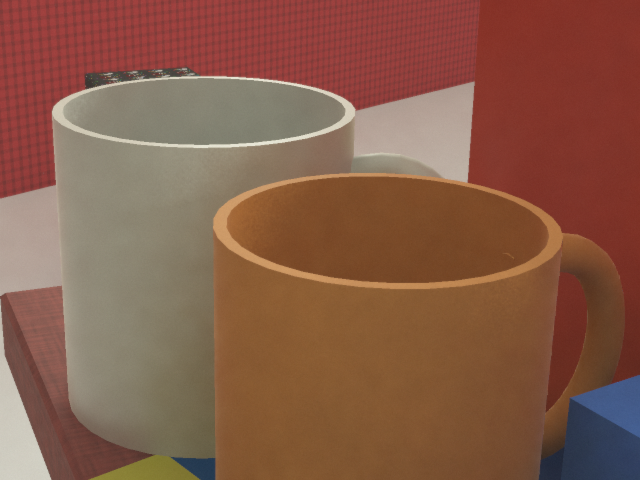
Let me know the depth of the mug seen at (396,345). [millimeters] Roughly is fine. Tell me briefly.
227mm.
From where this photo was taken, how far away is the spot at pixel (547,25), in millimeters? Roughly is fine. Tell me briefly.
Approximately 323mm.
If you measured straight from the spot at pixel (379,150) to the mug seen at (396,345) with a ruler, what would you get, in millimeters? Roughly is fine. Tell me briefly.
Around 3020mm, point to point.
